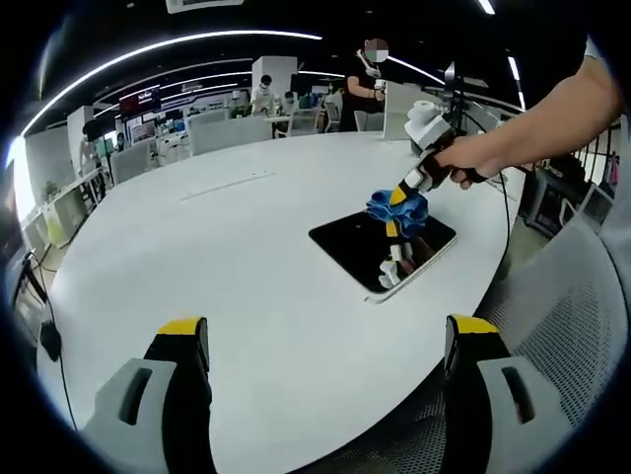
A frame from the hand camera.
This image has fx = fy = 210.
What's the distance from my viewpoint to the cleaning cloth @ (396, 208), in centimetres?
About 35.3 cm from the camera.
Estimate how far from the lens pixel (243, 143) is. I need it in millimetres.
About 1113 mm.
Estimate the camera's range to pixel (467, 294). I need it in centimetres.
The camera is 23.7 cm from pixel (467, 294).
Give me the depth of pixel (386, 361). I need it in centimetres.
It's about 17.5 cm away.
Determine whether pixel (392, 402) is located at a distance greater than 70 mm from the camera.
yes
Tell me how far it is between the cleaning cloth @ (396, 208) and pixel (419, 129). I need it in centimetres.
They're about 14.5 cm apart.
